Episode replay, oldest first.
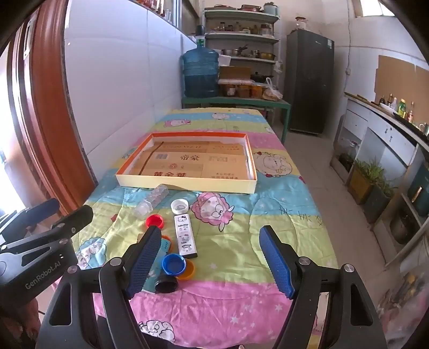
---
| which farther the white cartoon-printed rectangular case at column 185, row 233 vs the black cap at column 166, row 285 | the white cartoon-printed rectangular case |
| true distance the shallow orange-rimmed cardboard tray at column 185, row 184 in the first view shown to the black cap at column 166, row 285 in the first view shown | 195 mm |
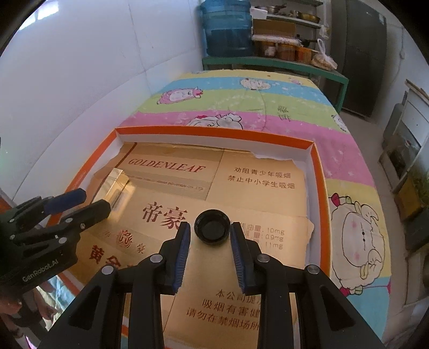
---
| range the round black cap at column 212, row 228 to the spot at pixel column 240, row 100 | 285 mm |
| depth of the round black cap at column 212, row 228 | 139 mm |
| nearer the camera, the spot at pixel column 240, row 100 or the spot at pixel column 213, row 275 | the spot at pixel column 213, row 275 |
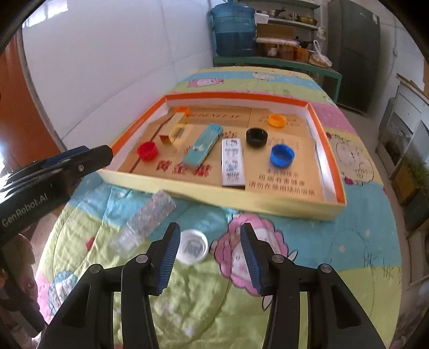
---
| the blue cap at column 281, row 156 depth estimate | 198 mm |
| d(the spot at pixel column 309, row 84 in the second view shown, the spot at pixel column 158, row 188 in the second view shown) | 549 mm |
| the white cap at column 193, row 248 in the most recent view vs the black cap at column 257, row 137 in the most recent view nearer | the white cap |
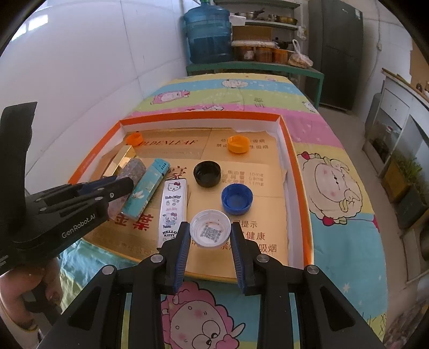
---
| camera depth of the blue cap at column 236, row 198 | 168 mm |
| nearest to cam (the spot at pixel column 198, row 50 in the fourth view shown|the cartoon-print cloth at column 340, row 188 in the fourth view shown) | the cartoon-print cloth at column 340, row 188 in the fourth view shown |
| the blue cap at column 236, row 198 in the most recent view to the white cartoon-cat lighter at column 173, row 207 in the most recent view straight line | 64 mm |
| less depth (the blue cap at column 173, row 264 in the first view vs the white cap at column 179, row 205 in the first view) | the blue cap |
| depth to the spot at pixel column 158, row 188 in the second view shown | 181 mm |
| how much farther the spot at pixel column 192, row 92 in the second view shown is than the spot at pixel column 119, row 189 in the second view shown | 200 mm |
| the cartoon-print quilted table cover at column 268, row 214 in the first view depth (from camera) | 281 mm |
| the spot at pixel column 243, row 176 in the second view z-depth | 182 mm |
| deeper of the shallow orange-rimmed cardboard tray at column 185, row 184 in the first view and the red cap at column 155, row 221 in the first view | the shallow orange-rimmed cardboard tray |
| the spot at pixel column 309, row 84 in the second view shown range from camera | 402 mm |
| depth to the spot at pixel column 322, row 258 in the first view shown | 201 mm |
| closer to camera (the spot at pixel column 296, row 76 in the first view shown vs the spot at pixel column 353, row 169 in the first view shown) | the spot at pixel column 353, row 169 in the first view shown |
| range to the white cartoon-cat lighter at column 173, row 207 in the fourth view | 157 mm |
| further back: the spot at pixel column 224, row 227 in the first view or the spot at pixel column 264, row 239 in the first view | the spot at pixel column 224, row 227 in the first view |
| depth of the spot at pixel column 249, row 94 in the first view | 1108 mm |
